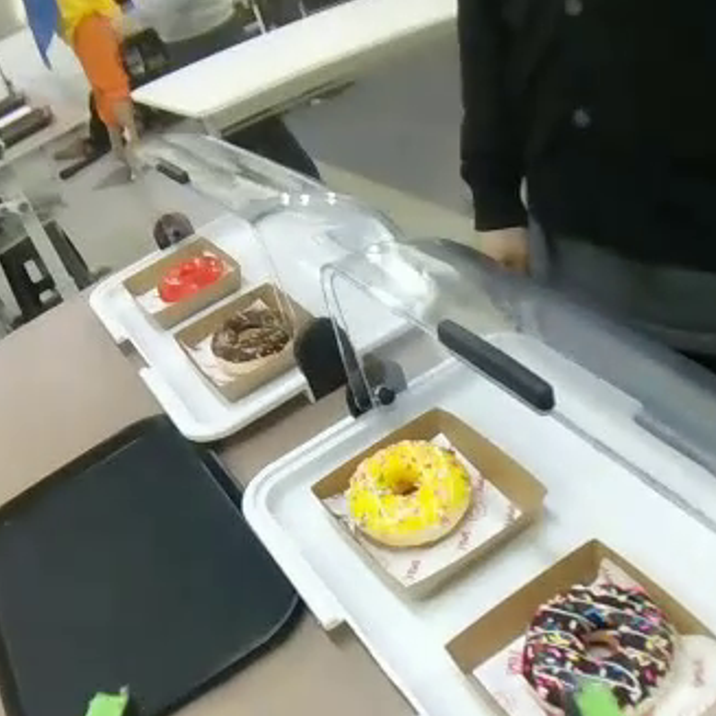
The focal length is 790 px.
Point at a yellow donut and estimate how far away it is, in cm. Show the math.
Location: (410, 491)
Endpoints: (354, 522), (462, 468)
Size in pixels = sqrt((462 - 354)^2 + (522 - 468)^2) = 121 px
Actual size ≈ 9.0 cm
Distance = focal length * actual size / size in pixels = 790 * 9.0 / 121 = 58.8 cm
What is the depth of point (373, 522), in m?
0.58
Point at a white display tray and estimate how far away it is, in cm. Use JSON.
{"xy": [605, 500], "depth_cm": 56.3}
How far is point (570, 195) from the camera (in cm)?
68.4
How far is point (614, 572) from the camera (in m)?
0.49
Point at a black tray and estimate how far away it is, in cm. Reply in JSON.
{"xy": [123, 572], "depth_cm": 67.1}
